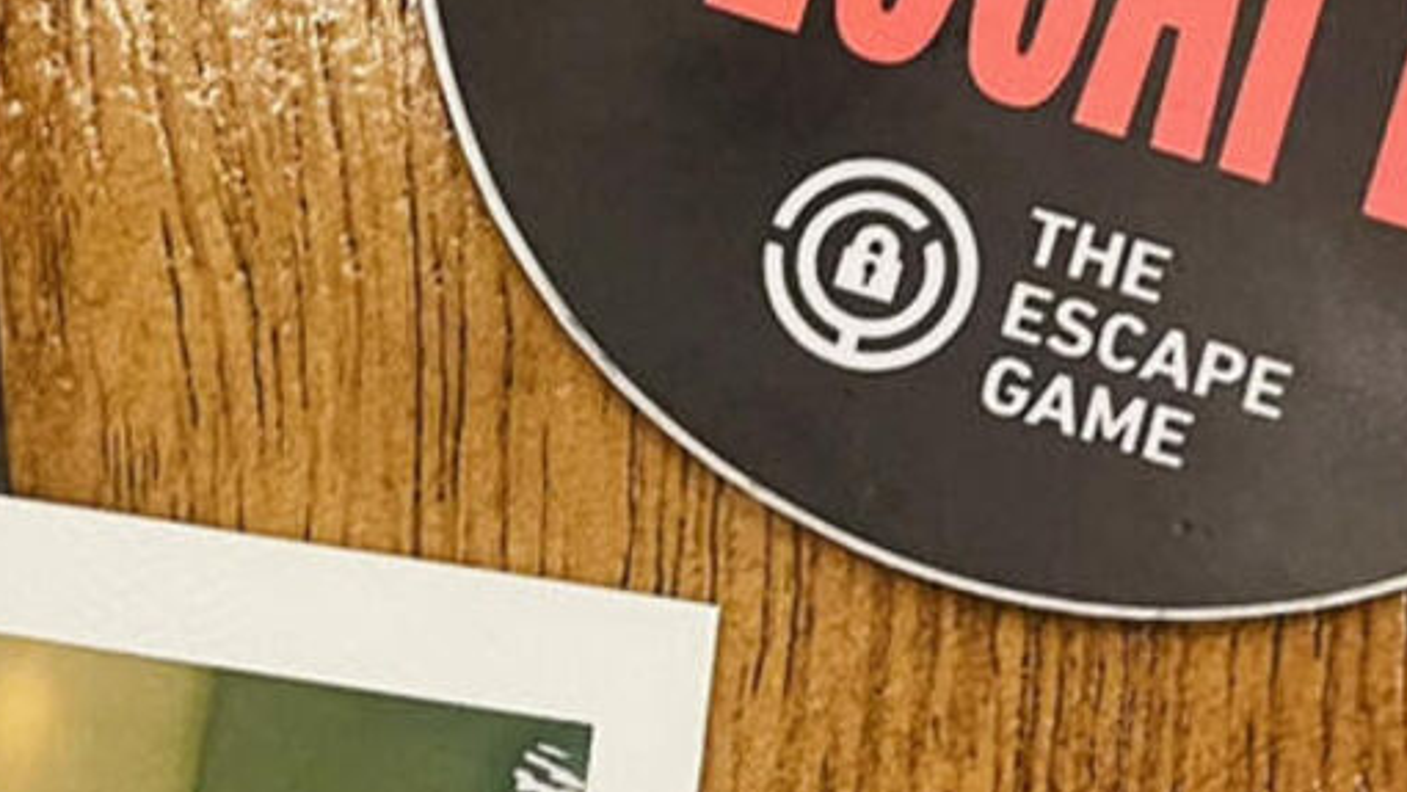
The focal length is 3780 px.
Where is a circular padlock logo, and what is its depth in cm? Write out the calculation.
Location: (873, 266)
Edge pixels: (771, 233), (972, 299)
Apparent span = √((972 - 771)² + (299 - 233)²) = 212 px
Real span ≈ 1.1 cm
Depth = focal length × real span / apparent span = 3780 × 1.1 / 212 = 19.6 cm
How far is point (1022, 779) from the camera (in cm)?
19.2
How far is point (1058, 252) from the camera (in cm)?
19.1
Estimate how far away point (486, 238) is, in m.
0.191
